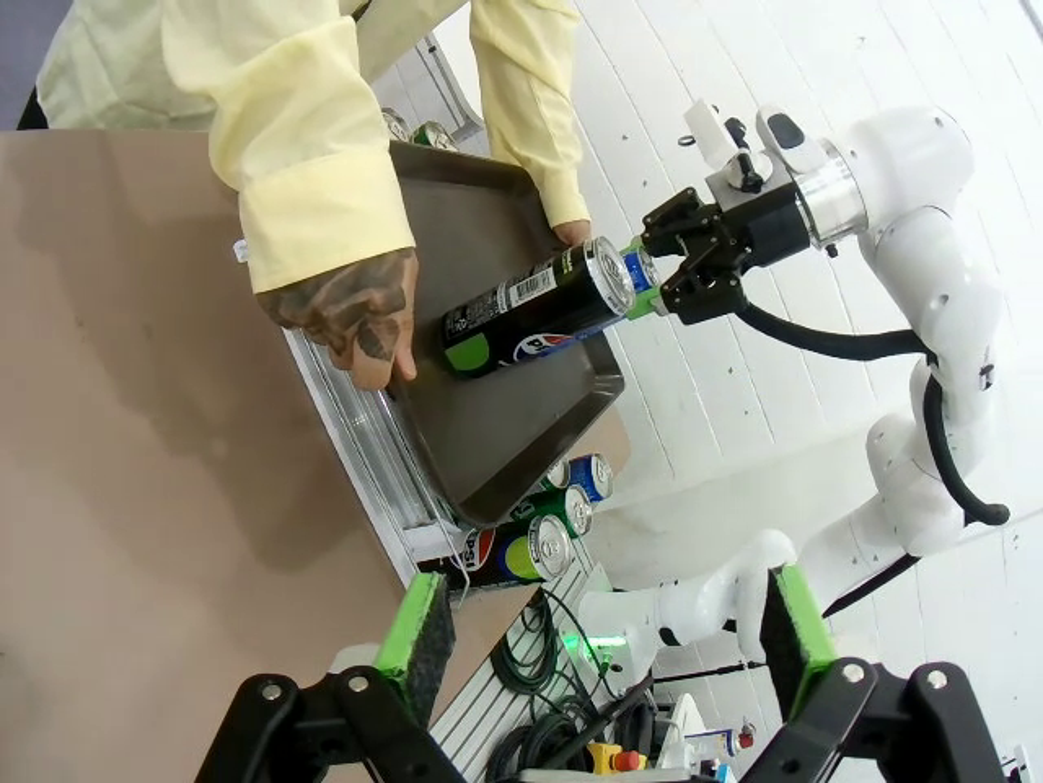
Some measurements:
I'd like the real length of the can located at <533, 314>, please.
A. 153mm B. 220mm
A.
